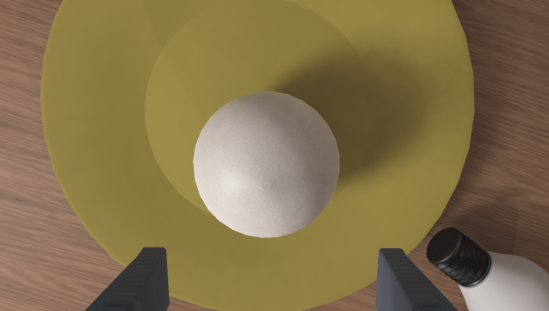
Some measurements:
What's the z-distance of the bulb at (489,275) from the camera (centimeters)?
I'd estimate 22.1 cm.

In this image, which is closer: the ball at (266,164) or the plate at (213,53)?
Looks like the ball.

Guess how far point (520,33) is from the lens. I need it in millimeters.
The camera is 229 mm from point (520,33).

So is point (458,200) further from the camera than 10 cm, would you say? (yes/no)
yes

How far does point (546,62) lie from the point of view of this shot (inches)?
Estimated at 9.2 in.

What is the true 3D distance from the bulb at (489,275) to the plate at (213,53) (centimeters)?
Roughly 20.1 cm in a straight line.

